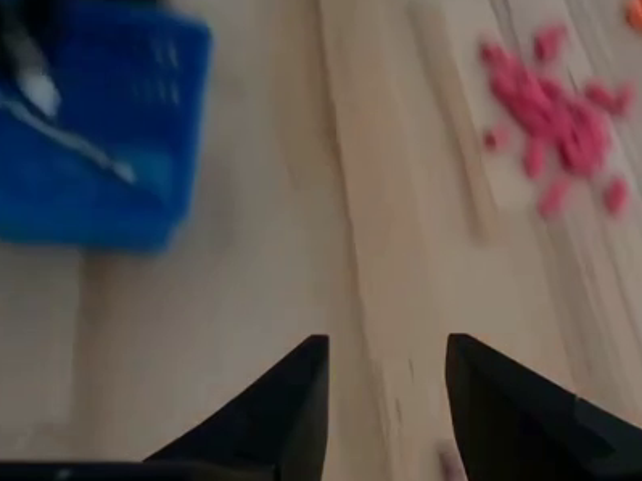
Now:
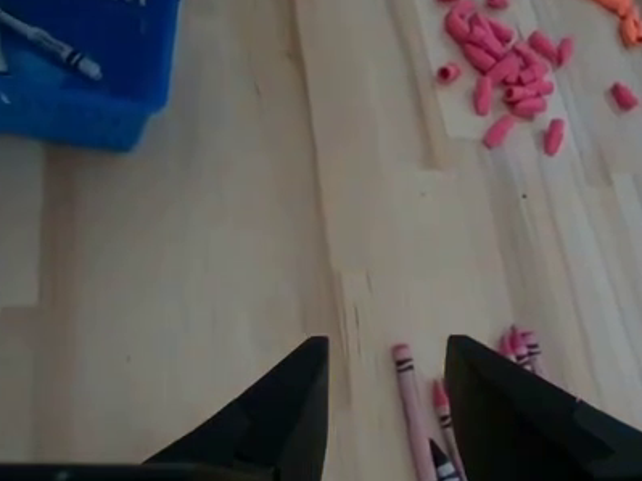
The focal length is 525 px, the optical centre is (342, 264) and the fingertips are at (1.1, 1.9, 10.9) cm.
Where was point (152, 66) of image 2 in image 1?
[180, 167]
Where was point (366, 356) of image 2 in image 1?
[409, 457]
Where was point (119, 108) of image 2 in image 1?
[147, 216]
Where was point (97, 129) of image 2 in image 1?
[126, 237]
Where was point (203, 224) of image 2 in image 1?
[235, 317]
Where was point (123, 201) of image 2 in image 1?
[155, 299]
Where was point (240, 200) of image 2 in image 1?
[273, 289]
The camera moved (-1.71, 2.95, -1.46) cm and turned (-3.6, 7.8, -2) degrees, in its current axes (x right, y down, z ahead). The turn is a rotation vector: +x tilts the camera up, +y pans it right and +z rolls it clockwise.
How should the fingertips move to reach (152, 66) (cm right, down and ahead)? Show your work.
Same point in image 1: (180, 167)
Lens distortion: small
Without the rotation = (180, 167) rotated by (3.6, -7.8, 2) degrees = (99, 119)
Disparity in x = 99 − 152 = -53 px
Pixels from centre = 99 − 342 = -243 px
Depth = (focal length × move right − pixels from centre × move ahead) ÷ disparity = (525 × (-1.71) − (-243) × (-1.46)) ÷ (-53) = (-897.75 − 354.78) ÷ (-53) = -1252.53 ÷ (-53) = 23.6 cm
Right of the camera = (x − centre x) × depth ÷ focal length = (152 − 342) × 23.6 ÷ 525 = -8.5 cm
Down from the camera = (y − centre y) × depth ÷ focal length = (66 − 264) × 23.6 ÷ 525 = -8.9 cm
From the fingertips = (right, down, depth) − fingertips = (-8.5, -8.9, 23.6) − (1.1, 1.9, 10.9) = (-9.6, -10.8, 12.7) cm
Between the fingers? no
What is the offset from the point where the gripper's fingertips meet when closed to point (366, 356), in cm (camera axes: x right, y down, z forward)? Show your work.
Same point in image 1: (409, 457)
Lens distortion: small
Without the rotation = (409, 457) rotated by (3.6, -7.8, 2) degrees = (331, 420)
Disparity in y = 420 − 356 = 64 px
Pixels from centre = 420 − 264 = 156 px
Depth = (focal length × move down − pixels from centre × move ahead) ÷ disparity = (525 × 2.95 − 156 × (-1.46)) ÷ 64 = (1548.75 − (-227.76)) ÷ 64 = 1776.51 ÷ 64 = 27.8 cm
Right of the camera = (x − centre x) × depth ÷ focal length = (366 − 342) × 27.8 ÷ 525 = 1.3 cm
Down from the camera = (y − centre y) × depth ÷ focal length = (356 − 264) × 27.8 ÷ 525 = 4.9 cm
From the fingertips = (right, down, depth) − fingertips = (1.3, 4.9, 27.8) − (1.1, 1.9, 10.9) = (0.2, 3.0, 16.9) cm
Between the fingers? no
